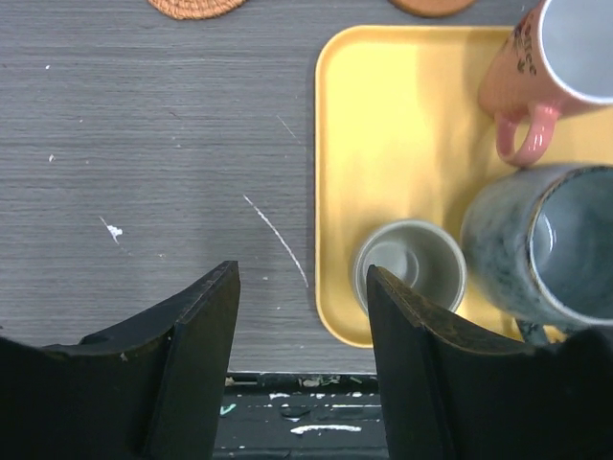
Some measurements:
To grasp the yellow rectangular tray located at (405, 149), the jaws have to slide right.
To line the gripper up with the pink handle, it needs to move 0.129m to the right.
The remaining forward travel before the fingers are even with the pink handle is 0.093m.
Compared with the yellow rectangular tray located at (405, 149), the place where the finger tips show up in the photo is lower.
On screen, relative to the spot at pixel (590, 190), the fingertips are lower.
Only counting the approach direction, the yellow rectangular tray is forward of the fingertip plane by 0.134m.
